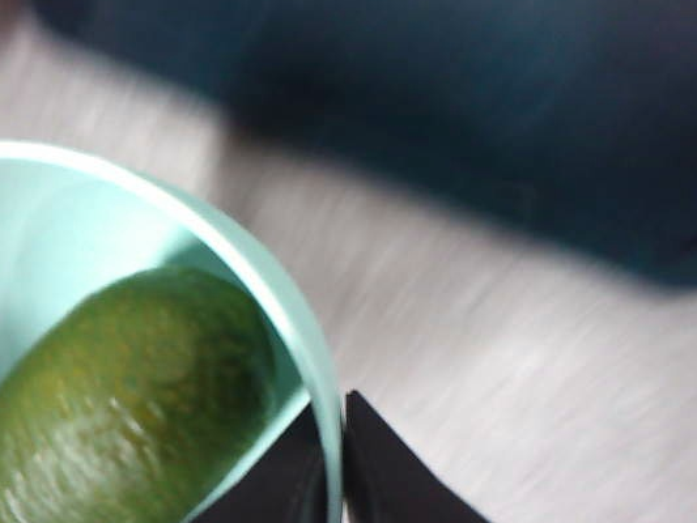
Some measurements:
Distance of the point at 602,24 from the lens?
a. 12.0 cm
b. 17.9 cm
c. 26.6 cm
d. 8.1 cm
b.
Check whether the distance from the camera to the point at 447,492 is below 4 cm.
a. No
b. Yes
a.
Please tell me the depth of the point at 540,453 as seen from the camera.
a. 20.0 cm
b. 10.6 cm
a.
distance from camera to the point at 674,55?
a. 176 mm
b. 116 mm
a.
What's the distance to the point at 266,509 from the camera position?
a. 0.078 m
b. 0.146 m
a.
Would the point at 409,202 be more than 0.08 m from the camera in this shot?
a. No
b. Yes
b.
